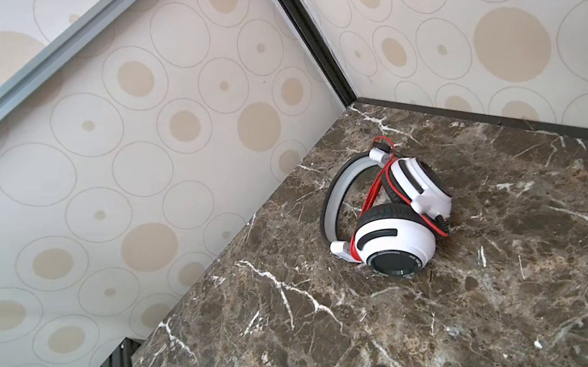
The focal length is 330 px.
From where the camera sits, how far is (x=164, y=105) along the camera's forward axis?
685 millimetres

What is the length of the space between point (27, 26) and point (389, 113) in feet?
2.015

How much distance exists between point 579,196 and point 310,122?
0.591m

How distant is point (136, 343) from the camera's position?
76.4 cm

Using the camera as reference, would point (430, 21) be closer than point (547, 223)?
No

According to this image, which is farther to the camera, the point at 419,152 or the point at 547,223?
the point at 419,152

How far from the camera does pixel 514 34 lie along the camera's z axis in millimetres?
399

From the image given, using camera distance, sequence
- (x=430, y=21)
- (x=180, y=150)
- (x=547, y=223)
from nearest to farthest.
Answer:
(x=547, y=223)
(x=430, y=21)
(x=180, y=150)

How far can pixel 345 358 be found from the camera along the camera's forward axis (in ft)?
1.307

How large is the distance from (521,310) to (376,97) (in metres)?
0.555

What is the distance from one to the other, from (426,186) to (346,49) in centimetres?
44.1

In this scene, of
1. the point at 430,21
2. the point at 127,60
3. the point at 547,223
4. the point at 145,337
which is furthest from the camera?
the point at 145,337

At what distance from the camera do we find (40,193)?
0.637 metres

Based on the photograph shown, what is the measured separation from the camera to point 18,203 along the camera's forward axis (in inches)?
24.69

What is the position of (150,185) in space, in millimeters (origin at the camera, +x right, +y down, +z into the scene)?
(-283, 5, 710)

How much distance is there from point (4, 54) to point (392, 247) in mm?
637

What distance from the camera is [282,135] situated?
2.649ft

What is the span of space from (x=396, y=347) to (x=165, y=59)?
0.611 m

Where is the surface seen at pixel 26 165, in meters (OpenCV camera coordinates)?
(-0.440, -0.026, 0.618)

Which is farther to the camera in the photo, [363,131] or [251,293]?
[363,131]

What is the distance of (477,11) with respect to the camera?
16.48 inches

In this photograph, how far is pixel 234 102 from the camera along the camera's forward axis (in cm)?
73.9

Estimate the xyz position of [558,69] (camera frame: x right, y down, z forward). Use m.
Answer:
(0.335, -0.135, 0.382)
